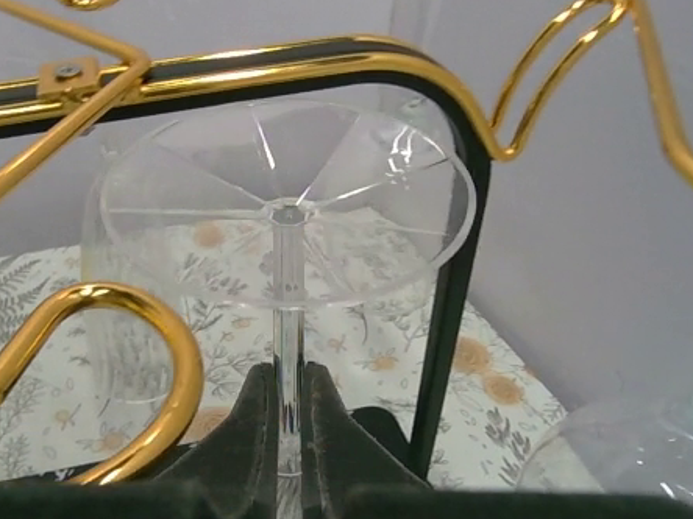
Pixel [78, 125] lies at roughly 13.0 cm from the camera.
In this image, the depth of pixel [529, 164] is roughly 46.4 cm.
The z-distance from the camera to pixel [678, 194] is 36.4 cm.
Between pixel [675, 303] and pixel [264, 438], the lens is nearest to pixel [264, 438].
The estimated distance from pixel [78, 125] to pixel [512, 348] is 43.5 cm.
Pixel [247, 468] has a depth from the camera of 8.1 cm.
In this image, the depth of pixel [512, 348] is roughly 50.6 cm.
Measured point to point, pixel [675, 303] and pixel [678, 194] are 6.4 cm apart.
